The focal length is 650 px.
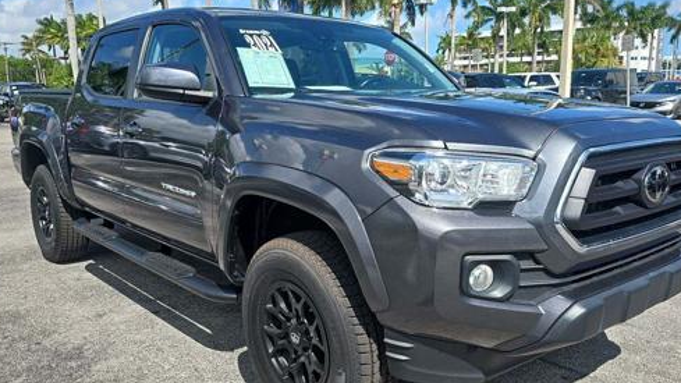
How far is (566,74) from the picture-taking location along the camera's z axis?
54.7 feet

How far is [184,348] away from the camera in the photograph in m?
3.79

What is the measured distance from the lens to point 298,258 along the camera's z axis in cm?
264

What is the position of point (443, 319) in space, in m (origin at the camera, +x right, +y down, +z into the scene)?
(0.36, 0.44, 2.23)

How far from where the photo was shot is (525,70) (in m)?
79.9

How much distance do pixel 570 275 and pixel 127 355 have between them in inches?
100.0

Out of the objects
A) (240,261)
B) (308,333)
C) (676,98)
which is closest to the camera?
(308,333)

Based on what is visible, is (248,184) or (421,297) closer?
(421,297)

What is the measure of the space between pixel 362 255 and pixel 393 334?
1.09 feet

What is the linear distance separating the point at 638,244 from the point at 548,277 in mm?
561

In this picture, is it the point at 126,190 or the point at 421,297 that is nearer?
the point at 421,297

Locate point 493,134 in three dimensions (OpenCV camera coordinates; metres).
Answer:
(0.56, -0.21, 2.37)

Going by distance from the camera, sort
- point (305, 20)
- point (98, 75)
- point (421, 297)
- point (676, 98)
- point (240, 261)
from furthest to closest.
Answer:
1. point (676, 98)
2. point (98, 75)
3. point (305, 20)
4. point (240, 261)
5. point (421, 297)

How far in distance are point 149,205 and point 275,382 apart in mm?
1461

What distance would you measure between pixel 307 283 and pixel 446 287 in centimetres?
64

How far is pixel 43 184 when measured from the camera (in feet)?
18.2

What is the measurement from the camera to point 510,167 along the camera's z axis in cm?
229

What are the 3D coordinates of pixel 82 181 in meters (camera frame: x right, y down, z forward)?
(-1.87, -0.07, 4.78)

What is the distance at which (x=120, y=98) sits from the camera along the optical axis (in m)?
4.25

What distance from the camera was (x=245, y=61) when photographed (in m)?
3.34

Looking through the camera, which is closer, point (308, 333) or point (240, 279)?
point (308, 333)

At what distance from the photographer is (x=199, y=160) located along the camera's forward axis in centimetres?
327

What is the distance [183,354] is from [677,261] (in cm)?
262
